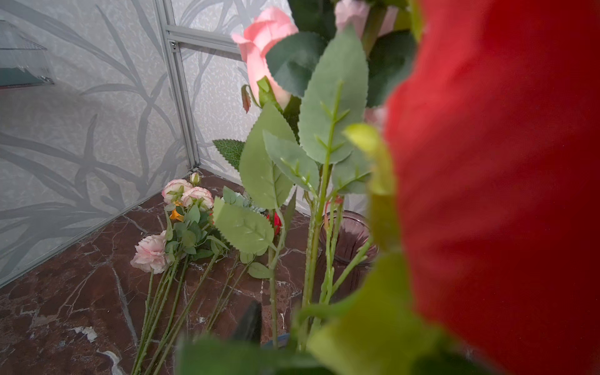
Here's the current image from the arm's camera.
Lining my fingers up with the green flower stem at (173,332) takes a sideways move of 8 in to the left.
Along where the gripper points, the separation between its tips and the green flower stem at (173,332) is 7 in.
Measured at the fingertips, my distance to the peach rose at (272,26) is 6 in.
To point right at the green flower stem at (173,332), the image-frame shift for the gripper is down.
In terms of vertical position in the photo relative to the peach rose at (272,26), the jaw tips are further down.
